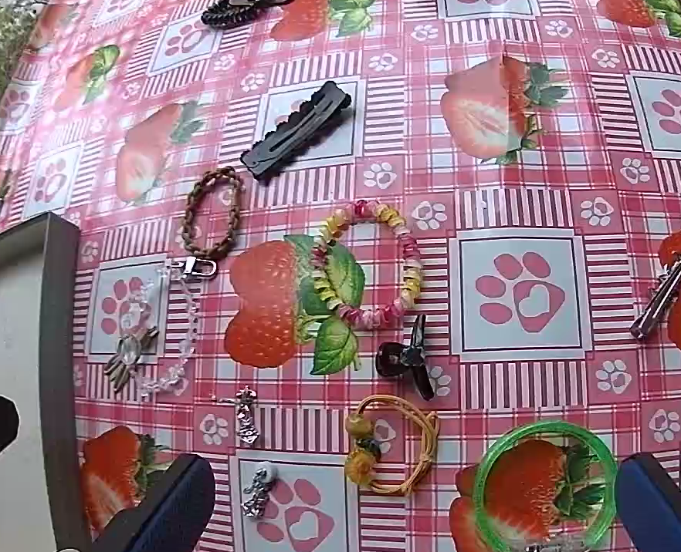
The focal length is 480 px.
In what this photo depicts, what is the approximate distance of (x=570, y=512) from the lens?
20.2cm

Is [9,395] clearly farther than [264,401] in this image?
Yes

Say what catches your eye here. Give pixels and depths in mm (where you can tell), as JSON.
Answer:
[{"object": "brown braided bracelet", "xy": [214, 210]}, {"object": "green bangle", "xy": [542, 499]}, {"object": "metal clip", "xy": [662, 299], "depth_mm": 212}, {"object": "yellow cord bracelet", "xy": [391, 442]}, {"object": "pastel bead bracelet", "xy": [372, 272]}, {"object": "black hair clip", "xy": [299, 129], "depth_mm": 308}]

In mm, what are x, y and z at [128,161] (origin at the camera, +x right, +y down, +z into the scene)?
(-174, -95, 352)

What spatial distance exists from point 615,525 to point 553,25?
0.335 m

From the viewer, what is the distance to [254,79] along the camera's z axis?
0.340 metres

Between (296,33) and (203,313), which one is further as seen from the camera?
(296,33)

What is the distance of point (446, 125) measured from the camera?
0.934 ft

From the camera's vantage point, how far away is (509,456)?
218 mm

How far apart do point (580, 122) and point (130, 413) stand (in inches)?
13.70

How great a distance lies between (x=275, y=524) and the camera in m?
0.243

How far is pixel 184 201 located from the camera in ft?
1.051

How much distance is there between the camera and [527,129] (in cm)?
26.9

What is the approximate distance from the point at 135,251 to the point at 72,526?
200mm

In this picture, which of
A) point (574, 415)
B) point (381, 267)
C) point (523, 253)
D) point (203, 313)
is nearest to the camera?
point (574, 415)

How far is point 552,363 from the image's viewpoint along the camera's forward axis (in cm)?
22.7

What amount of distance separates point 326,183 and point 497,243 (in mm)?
111

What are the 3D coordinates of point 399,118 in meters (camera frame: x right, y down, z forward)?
(0.036, -0.103, 0.295)
